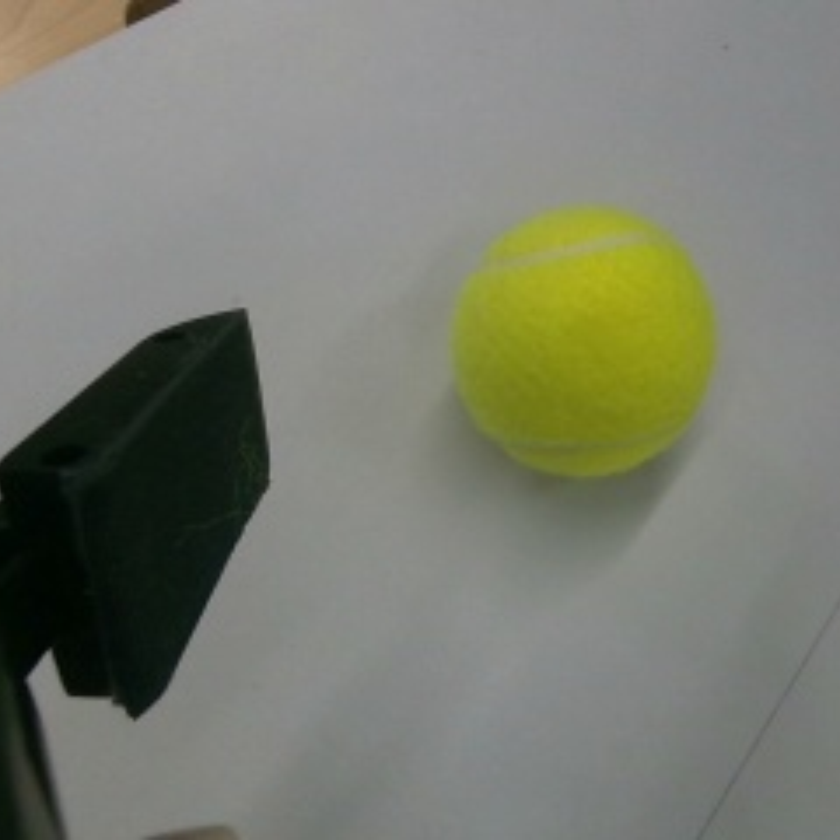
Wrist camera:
For a 0.1 metres opening, is the ball seen at <586, 344> narrow enough? Write 1 for yes and 0 for no.
1
